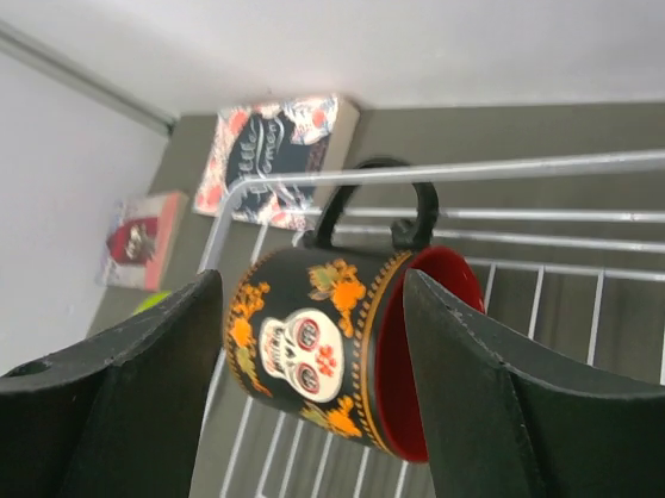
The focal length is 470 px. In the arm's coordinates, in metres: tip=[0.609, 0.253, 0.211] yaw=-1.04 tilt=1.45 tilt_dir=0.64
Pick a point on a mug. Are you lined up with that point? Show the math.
Mug: pixel (317, 348)
Spot straight below the gripper: (514, 374)
Offset right in the picture ≈ -0.049 m
Offset up in the picture ≈ -0.001 m
Picture right, in the arm's axes = (cos(yaw), sin(yaw)) = (cos(-1.04), sin(-1.04)) = (0.506, -0.862)
Picture up, in the arm's axes = (-sin(yaw), cos(yaw)) = (0.862, 0.506)
Move = offset right · picture right + offset up · picture up = -0.049 · (0.506, -0.862) + (-0.001) · (0.862, 0.506) = (-0.026, 0.042) m
Target = tip + move = (0.609, 0.253) + (-0.026, 0.042) = (0.583, 0.295) m
Distance to move = √((-0.026)² + 0.042²) = 0.049 m
Lined up (within 0.02 m)? 0.049 ≥ 0.02, so no
